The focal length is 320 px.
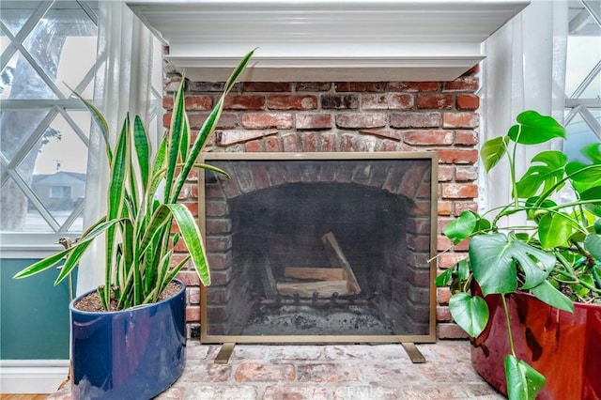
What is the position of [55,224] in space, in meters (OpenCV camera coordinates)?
(-1.14, 0.12, 1.50)

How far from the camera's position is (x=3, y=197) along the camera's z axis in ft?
4.89

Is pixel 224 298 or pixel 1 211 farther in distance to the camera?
pixel 1 211

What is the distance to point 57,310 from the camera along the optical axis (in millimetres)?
1430

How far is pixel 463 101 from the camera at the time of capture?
1.13m

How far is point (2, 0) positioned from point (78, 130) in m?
0.68

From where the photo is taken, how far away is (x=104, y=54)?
109cm

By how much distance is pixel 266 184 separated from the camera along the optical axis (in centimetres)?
112

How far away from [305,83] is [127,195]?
0.68 metres

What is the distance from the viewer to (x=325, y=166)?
1115 millimetres

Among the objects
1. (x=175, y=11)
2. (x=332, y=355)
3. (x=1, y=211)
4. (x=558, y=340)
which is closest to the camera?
(x=558, y=340)

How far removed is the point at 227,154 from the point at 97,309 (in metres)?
0.59

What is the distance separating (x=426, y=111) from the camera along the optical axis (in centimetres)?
113

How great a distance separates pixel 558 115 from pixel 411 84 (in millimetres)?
488

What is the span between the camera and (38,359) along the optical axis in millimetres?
1438

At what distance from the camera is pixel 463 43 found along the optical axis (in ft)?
3.19

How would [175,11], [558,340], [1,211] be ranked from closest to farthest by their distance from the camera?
[558,340], [175,11], [1,211]

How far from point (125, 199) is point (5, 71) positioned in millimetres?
1225

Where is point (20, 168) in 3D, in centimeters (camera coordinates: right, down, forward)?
(-131, -15, 150)

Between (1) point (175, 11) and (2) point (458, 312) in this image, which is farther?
(1) point (175, 11)

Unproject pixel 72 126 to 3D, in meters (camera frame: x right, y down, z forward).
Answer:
(-1.06, -0.34, 1.49)

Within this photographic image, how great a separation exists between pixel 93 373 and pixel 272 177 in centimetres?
72

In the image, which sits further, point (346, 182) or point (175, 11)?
point (346, 182)
